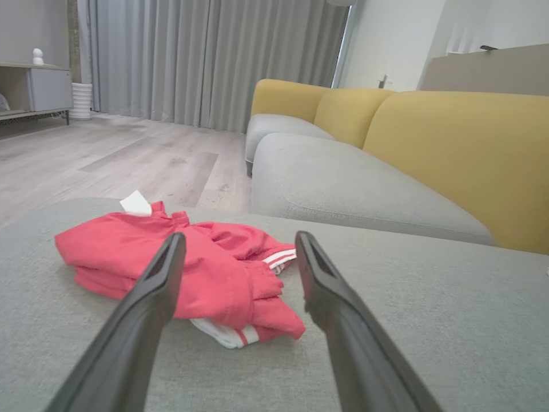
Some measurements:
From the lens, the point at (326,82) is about 3532mm away.
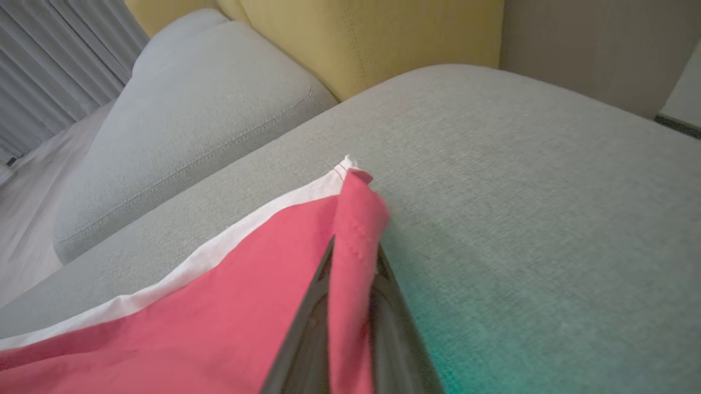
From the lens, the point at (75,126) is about 2492mm away.
